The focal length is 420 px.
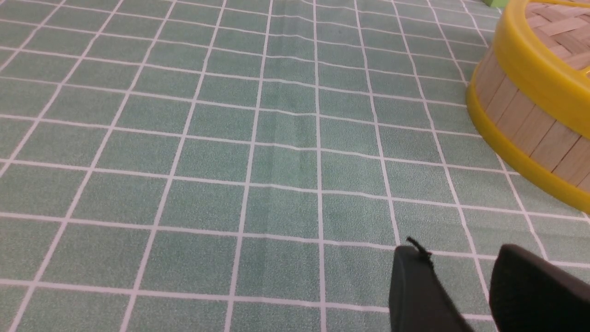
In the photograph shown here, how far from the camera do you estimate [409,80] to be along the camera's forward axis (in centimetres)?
40.2

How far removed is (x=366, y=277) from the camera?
245mm

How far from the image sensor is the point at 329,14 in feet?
1.536

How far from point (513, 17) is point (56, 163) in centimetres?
33.3

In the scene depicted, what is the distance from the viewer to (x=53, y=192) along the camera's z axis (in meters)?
0.248

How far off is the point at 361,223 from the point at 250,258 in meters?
0.077

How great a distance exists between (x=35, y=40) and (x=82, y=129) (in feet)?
0.396

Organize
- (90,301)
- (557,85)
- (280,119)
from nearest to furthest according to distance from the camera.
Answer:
(90,301) → (557,85) → (280,119)

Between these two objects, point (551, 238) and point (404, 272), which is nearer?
point (404, 272)

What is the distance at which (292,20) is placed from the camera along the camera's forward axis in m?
0.444

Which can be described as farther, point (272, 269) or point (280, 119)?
point (280, 119)

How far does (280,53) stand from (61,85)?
18.6 centimetres

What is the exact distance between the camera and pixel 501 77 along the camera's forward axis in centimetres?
32.0

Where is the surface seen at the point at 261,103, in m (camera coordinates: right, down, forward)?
(-0.029, -0.055, 0.339)

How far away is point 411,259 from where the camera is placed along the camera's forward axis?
0.345 ft

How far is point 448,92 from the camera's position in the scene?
1.313 ft

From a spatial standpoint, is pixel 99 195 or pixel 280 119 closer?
pixel 99 195

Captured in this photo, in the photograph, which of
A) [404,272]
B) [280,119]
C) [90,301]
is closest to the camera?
[404,272]

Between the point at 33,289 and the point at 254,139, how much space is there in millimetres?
164

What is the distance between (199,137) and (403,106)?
7.17 inches

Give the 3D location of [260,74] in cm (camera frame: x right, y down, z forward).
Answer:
(-3.2, -8.5, 36.6)

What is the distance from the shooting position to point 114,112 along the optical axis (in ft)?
0.994

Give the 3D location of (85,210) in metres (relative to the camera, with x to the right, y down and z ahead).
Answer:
(-0.123, 0.023, 0.243)
